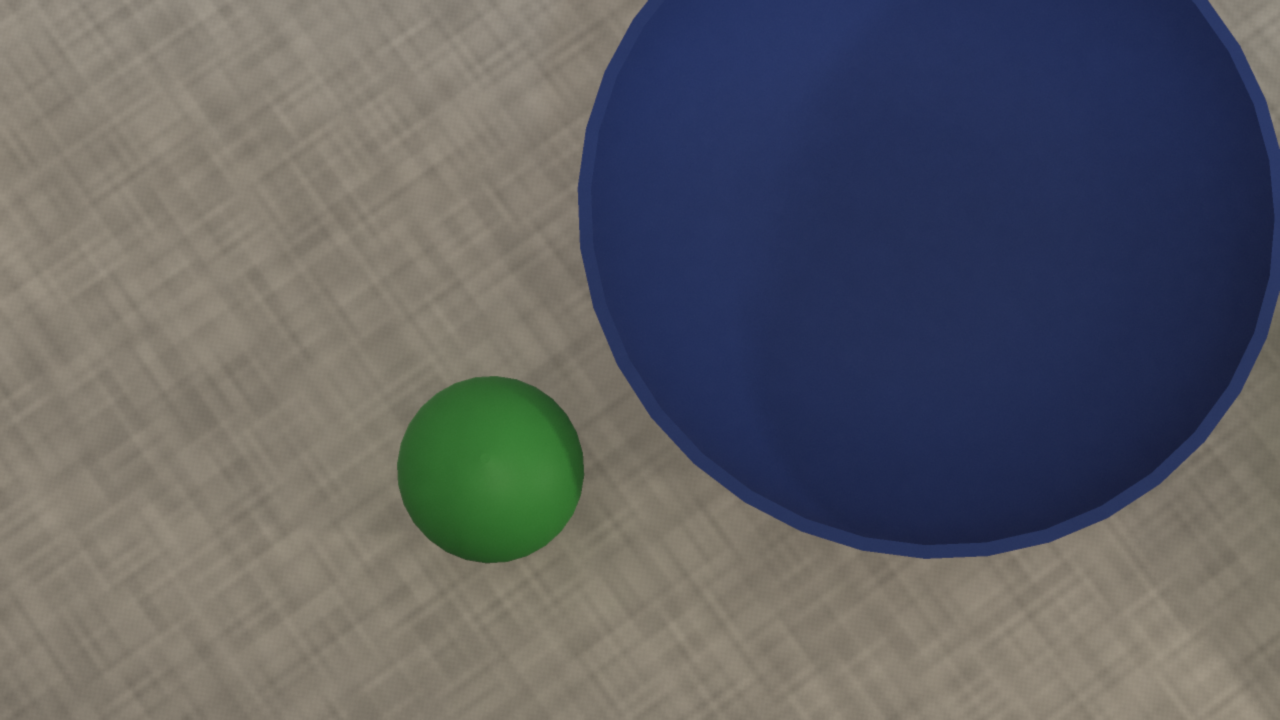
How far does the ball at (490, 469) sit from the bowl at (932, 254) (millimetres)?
About 124mm.
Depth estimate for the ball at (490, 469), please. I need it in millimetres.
About 483mm.
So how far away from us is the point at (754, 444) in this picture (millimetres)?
About 506mm.
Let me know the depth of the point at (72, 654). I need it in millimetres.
About 518mm.
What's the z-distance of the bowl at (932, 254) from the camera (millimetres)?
About 531mm.
